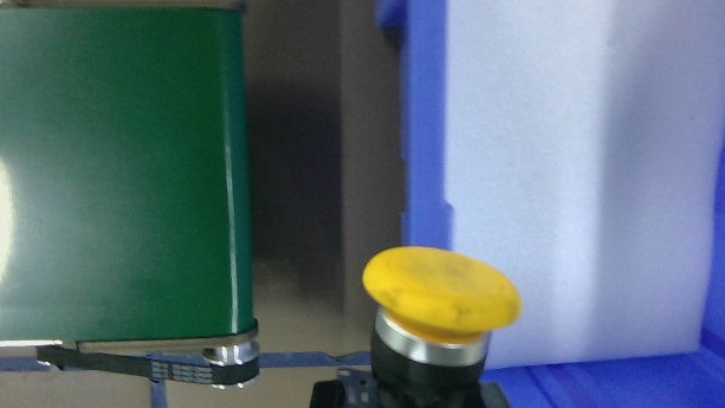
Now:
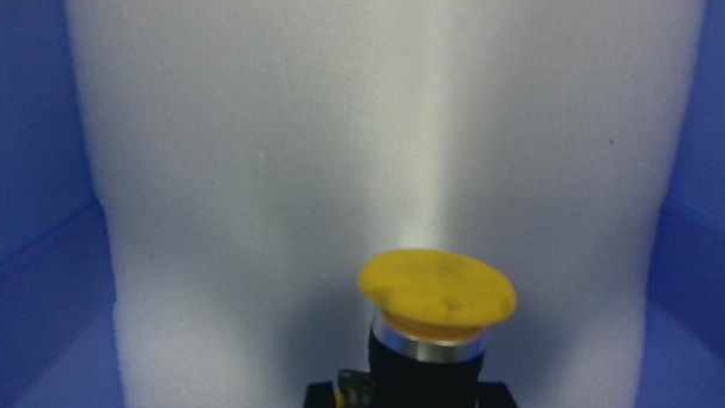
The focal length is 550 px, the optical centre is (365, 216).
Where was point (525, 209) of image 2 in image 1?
[645, 159]
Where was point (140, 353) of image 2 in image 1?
hidden
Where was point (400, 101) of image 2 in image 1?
[578, 99]
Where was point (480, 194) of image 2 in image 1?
[620, 151]
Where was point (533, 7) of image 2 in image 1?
[648, 48]
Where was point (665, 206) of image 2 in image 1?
[721, 154]
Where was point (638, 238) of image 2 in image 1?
[707, 174]
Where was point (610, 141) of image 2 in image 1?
[690, 118]
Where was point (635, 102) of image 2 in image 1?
[702, 96]
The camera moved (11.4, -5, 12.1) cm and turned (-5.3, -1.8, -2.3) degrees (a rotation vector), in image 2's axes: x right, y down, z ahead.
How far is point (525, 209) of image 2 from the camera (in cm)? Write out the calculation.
Match in image 1: (645, 159)
Lens distortion: small
Corrected for the turn = (645, 159) rotated by (5.3, 1.8, 2.3) degrees = (674, 118)
Shift in x = 674 - 525 = 149 px
Pixels from centre = 674 - 365 = 309 px
Depth = (focal length * move right - pixels from centre * move ahead) / shift = (550 * 11.4 - 309 * 12.1) / 149 = (6270 - 3738.9) / 149 = 2531.1 / 149 = 17.0 cm
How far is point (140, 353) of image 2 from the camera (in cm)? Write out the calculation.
Match in image 1: hidden, so can't triangulate
Depth by eye: about 18.2 cm
